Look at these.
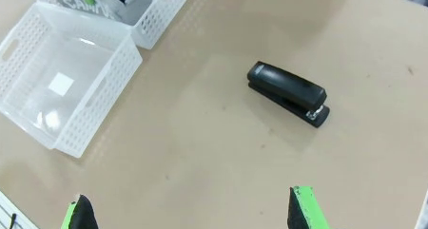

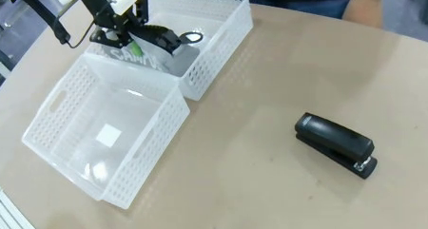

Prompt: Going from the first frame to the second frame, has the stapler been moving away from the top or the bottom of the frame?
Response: the top

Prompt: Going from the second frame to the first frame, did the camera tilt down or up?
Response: down

